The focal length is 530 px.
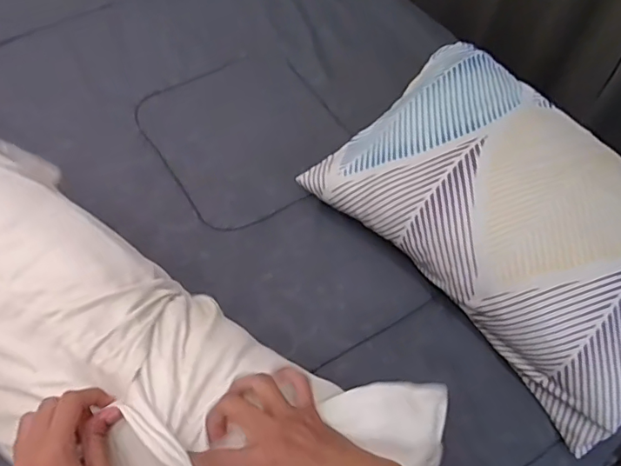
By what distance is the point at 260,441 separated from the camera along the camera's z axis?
0.37 meters

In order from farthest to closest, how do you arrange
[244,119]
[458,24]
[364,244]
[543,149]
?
[458,24], [244,119], [364,244], [543,149]

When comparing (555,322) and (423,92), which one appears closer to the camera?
(555,322)

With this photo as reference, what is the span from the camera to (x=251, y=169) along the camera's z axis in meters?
1.02

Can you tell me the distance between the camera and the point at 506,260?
75.6 cm

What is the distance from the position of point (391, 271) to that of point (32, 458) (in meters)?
0.62

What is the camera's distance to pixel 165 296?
19.74 inches

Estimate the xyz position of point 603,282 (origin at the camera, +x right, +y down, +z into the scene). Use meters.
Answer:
(0.406, 0.069, 0.720)

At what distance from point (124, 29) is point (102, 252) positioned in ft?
2.57

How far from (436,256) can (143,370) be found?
50.7 cm

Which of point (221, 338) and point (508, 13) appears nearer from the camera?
point (221, 338)

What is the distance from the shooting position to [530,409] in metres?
0.78

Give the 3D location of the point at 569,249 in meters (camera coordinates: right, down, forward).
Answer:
(0.364, 0.025, 0.737)

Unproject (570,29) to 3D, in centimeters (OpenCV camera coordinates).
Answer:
(50.0, -38.7, 104.4)

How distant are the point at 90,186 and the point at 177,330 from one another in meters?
0.61

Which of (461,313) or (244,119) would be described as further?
(244,119)

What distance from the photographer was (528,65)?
3.849 ft

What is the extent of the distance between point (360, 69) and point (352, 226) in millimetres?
385

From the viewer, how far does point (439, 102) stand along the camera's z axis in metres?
0.90

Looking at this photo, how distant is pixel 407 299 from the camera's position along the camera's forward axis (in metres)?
0.87

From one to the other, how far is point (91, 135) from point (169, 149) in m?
0.15

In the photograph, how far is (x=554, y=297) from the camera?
730 mm

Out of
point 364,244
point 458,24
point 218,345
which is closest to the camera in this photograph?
point 218,345
